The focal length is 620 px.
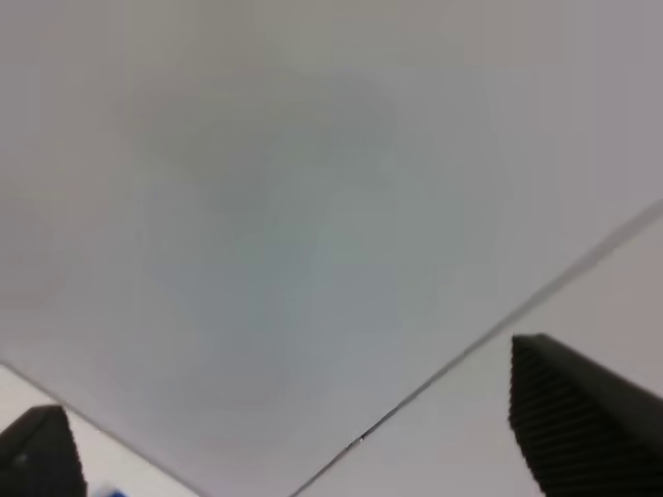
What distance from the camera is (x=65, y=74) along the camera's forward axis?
24.7cm

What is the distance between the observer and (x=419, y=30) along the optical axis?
229mm

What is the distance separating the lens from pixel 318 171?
265 mm

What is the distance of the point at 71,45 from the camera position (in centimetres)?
24.0

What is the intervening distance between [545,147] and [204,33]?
5.53 inches

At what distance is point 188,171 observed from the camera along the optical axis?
27.0 cm

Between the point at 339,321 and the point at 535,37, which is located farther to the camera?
the point at 339,321

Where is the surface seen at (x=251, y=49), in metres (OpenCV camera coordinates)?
(-0.029, -0.077, 0.236)

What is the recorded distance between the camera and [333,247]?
0.289 metres

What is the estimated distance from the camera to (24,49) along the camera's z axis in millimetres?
242

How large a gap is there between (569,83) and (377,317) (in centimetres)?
13.9

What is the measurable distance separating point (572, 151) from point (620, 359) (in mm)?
126

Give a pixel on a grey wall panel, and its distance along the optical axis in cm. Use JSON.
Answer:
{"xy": [260, 206], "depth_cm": 27.8}

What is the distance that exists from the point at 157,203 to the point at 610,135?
0.630 ft

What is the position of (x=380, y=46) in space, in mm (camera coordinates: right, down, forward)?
(19, -77, 233)

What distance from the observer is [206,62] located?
0.240 meters
